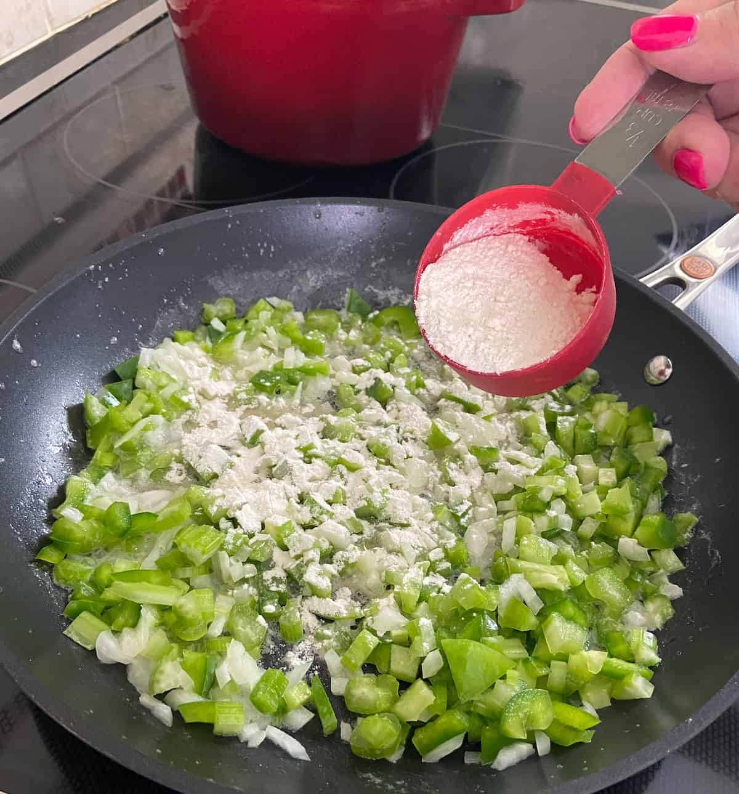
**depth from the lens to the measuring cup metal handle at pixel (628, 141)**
37.7 cm

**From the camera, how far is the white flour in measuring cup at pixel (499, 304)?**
39.4 cm

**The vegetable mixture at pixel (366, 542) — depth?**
39.7 cm

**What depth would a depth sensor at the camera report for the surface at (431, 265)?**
40.6 cm

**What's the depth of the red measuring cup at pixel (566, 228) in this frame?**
39.6 cm

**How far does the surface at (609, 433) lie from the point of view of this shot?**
43.5 cm

